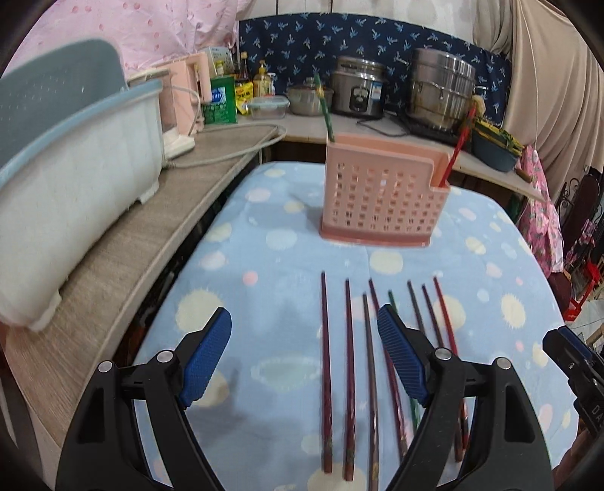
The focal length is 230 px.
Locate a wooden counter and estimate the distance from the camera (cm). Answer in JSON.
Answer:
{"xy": [125, 257], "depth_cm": 22.6}

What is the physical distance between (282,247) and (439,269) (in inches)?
9.36

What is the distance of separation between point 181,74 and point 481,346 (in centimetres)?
82.5

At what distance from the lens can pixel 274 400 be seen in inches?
7.32

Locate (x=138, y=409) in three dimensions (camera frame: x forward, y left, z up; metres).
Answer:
(0.153, 0.176, -0.176)

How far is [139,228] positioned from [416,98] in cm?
93.8

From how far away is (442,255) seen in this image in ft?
1.077

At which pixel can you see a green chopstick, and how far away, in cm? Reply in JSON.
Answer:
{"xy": [325, 110], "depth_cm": 27.8}

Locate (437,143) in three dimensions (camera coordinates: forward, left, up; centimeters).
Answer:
(70.6, -50.6, 38.1)

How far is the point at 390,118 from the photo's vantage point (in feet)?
3.005

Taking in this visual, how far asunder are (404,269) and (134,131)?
0.420 m

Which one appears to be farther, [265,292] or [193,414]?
[265,292]

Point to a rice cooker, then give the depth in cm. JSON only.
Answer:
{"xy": [359, 93], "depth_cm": 73.2}

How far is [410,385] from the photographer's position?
0.069 meters

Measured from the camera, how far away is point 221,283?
0.933ft

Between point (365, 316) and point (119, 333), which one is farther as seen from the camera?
point (365, 316)

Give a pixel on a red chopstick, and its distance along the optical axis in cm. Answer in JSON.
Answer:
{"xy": [456, 151], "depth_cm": 27.3}

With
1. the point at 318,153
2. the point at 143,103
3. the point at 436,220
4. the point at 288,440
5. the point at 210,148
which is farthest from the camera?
the point at 318,153

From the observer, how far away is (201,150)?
0.464m

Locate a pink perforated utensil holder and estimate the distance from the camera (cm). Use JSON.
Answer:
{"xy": [381, 193], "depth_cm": 28.7}

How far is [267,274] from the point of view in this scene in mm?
297

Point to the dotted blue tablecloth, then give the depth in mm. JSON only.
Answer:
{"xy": [264, 287], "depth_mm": 283}

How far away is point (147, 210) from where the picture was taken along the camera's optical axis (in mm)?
296
